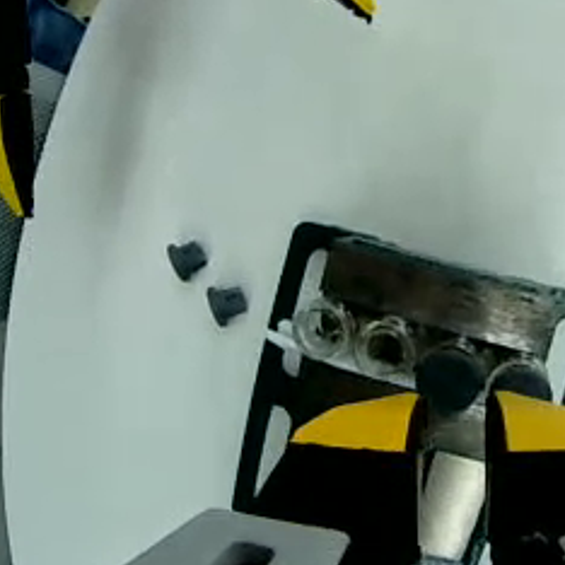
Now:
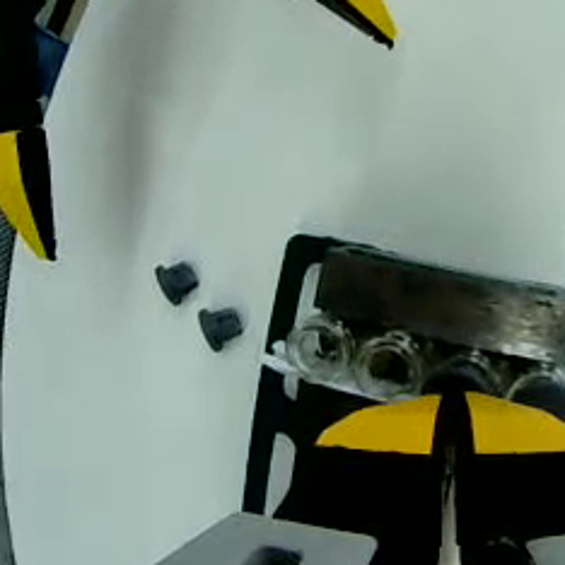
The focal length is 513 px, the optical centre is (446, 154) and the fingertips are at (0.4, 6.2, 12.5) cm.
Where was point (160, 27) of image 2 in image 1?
[163, 8]
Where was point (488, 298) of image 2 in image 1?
[476, 291]
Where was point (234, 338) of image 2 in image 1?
[239, 315]
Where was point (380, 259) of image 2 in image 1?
[379, 249]
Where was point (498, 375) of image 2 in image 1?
[482, 360]
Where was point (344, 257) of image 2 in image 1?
[346, 245]
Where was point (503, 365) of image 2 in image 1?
[486, 352]
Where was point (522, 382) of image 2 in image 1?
[503, 368]
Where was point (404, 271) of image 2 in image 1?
[402, 262]
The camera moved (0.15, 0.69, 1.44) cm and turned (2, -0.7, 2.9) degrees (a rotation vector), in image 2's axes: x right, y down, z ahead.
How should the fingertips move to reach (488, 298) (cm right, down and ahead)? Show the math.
Same point in image 1: (476, 291)
Lens distortion: too large to triangulate
Depth by eye ≈ 15.2 cm
Right of the camera = (x − centre x) × depth / focal length = (488 − 446) × 15.2 / 513 = 1.2 cm
Down from the camera = (y − centre y) × depth / focal length = (298 − 154) × 15.2 / 513 = 4.3 cm
From the fingertips = (right, down, depth) − fingertips = (1.2, 4.3, 15.2) − (0.4, 6.2, 12.5) = (0.8, -1.9, 2.7) cm
Between the fingers? no
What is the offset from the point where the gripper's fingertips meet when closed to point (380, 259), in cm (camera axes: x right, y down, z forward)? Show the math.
Same point in image 1: (379, 249)
Lens distortion: too large to triangulate
Depth by eye ≈ 15.8 cm
Right of the camera = (x − centre x) × depth / focal length = (380 − 446) × 15.8 / 513 = -2.0 cm
Down from the camera = (y − centre y) × depth / focal length = (259 − 154) × 15.8 / 513 = 3.2 cm
From the fingertips = (right, down, depth) − fingertips = (-2.0, 3.2, 15.8) − (0.4, 6.2, 12.5) = (-2.4, -3.0, 3.3) cm
Between the fingers? no
